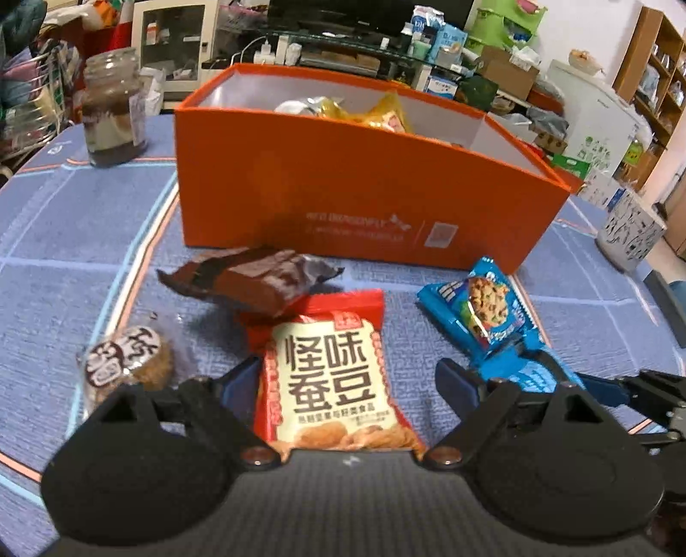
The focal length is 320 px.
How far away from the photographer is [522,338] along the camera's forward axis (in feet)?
0.647

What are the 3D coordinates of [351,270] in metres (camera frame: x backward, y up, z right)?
(-0.235, 0.010, -0.002)

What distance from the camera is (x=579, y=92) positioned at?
1.252 m

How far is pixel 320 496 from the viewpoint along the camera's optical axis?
4.8cm

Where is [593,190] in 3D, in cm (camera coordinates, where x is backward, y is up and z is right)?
(-155.2, 59.9, 153.0)

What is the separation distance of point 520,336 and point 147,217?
30.7 centimetres

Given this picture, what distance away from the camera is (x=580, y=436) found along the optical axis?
5.5cm

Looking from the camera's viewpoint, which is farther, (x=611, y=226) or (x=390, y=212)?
(x=611, y=226)

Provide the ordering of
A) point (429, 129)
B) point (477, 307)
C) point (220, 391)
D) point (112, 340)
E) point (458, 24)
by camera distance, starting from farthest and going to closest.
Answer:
point (458, 24) → point (429, 129) → point (477, 307) → point (112, 340) → point (220, 391)

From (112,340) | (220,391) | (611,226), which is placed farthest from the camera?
(611,226)

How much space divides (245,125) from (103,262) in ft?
0.490

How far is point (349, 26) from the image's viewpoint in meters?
1.250

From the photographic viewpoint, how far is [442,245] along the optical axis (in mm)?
238

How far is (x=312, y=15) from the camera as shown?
3.928 ft

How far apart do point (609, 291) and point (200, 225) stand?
46.9 cm

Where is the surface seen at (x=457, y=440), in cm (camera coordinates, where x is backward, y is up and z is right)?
(-6.5, -3.6, 2.4)

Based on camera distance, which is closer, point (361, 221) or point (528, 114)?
point (361, 221)

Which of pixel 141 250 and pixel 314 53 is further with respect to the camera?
pixel 314 53

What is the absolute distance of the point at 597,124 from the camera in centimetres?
129.7

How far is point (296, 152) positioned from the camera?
0.169 meters

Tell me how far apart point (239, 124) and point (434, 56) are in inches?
59.59

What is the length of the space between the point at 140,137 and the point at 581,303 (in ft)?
1.732

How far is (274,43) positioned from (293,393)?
5.096 ft
